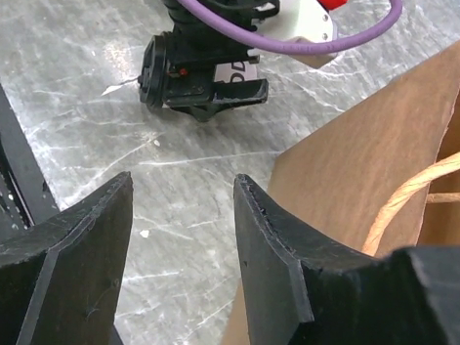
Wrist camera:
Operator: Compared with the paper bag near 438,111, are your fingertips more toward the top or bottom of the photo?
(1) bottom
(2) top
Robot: 1
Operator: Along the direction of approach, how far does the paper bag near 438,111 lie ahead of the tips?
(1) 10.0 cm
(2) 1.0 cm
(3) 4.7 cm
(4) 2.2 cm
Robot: 3
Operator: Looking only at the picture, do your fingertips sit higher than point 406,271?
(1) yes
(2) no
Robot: 1
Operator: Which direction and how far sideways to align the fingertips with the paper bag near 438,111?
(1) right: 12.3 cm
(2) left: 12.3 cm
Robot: 1
